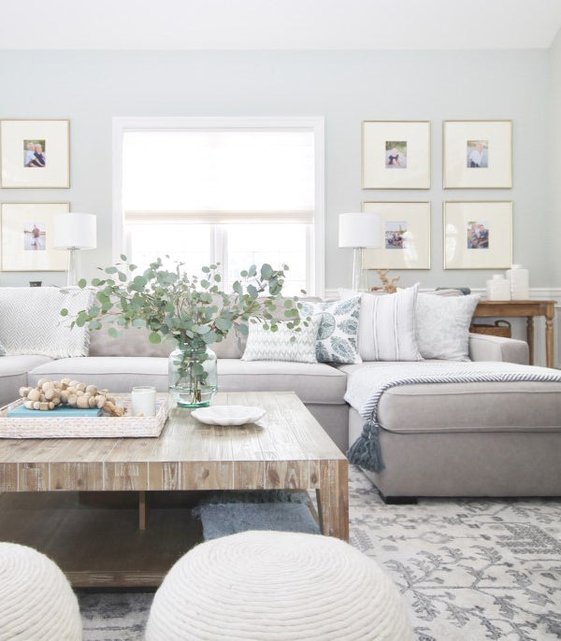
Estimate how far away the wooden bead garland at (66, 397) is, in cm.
159.0
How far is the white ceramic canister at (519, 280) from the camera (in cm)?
433.2
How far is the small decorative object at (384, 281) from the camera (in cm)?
438.7
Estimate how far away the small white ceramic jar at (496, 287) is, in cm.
430.1
